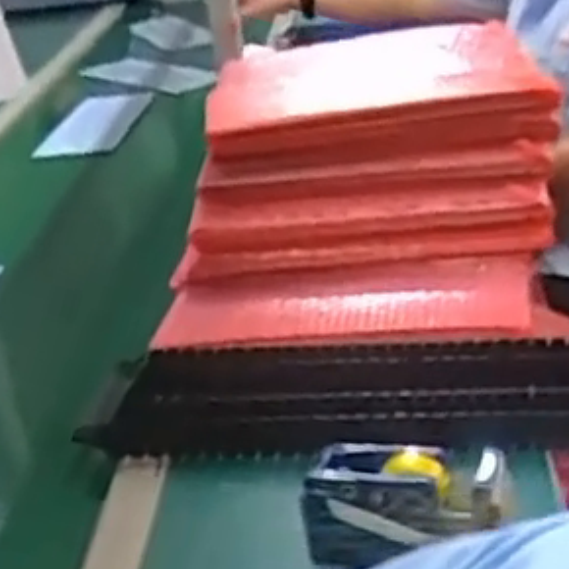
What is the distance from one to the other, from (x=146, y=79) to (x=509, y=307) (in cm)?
131.6

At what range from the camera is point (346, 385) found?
976 mm

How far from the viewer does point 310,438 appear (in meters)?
0.946

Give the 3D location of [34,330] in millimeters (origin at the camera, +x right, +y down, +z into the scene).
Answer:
(-386, 73, 1899)

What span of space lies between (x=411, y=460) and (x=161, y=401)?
30.3cm

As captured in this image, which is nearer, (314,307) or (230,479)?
(230,479)

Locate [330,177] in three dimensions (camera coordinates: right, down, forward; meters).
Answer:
(0.046, -0.104, 1.193)

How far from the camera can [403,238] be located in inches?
46.55

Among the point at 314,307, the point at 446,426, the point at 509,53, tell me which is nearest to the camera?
the point at 446,426

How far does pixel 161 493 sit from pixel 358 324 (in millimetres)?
247

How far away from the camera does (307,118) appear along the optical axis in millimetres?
1205

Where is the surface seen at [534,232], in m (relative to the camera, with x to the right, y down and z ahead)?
(0.243, -0.051, 1.162)

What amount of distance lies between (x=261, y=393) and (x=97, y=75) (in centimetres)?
139.3

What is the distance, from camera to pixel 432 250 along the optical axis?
118.0 cm

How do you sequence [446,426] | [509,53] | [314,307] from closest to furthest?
[446,426]
[314,307]
[509,53]

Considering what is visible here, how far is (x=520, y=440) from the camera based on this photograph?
0.903 meters

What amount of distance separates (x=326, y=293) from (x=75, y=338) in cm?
85.6

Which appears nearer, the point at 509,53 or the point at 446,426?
the point at 446,426

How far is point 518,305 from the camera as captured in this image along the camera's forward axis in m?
1.073

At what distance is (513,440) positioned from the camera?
901 mm

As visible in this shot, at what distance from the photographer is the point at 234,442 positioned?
961 millimetres

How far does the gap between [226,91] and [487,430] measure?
1.709ft

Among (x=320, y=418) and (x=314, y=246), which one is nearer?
(x=320, y=418)
